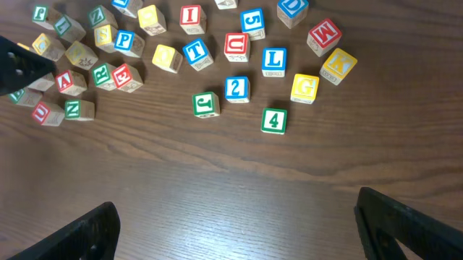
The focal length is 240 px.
**Question:** In a 180-degree rotated copy of this photo, is the gripper to the left of the green block at (273,115)?
**Answer:** no

**Question:** In the camera's view, would moving the gripper a little to the left bring it sideways nearer to the green block at (273,115)?
**Answer:** no

